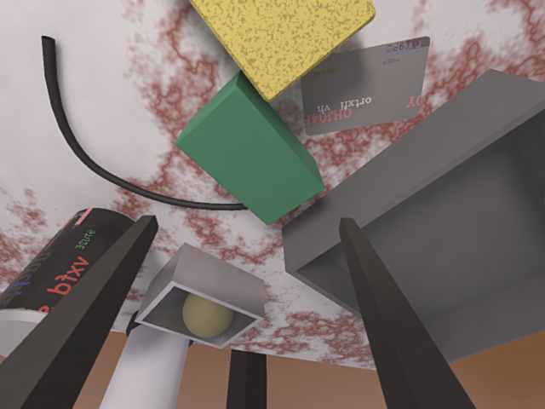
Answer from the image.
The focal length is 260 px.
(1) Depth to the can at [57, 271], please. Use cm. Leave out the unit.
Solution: 18.4
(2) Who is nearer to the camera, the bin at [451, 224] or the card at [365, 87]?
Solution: card
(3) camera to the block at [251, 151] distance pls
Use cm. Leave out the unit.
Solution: 16.6
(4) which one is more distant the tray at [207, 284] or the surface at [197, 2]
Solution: tray at [207, 284]
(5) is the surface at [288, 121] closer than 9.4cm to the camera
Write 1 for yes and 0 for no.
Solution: 0
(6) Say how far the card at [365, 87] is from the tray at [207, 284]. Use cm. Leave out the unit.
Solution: 22.0
